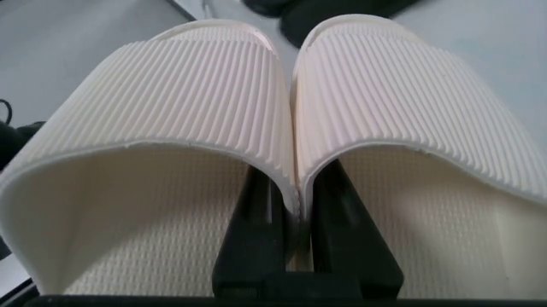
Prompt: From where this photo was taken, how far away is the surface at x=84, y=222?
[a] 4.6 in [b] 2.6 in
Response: a

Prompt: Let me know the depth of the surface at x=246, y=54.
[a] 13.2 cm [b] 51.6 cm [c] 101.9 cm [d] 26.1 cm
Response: a

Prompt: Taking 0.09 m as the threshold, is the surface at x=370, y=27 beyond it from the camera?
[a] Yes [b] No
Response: a

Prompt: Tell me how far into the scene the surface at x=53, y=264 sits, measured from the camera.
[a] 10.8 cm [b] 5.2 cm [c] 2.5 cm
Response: a

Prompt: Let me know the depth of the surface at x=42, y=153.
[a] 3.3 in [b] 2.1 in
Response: a

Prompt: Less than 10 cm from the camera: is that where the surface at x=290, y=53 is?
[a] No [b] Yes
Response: a

